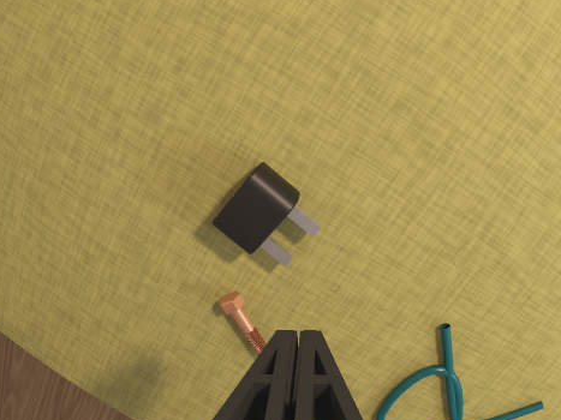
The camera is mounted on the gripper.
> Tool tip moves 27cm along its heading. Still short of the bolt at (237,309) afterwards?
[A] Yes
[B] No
[B]
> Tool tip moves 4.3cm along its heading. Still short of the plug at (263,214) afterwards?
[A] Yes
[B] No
[A]
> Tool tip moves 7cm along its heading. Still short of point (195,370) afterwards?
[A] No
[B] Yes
[B]
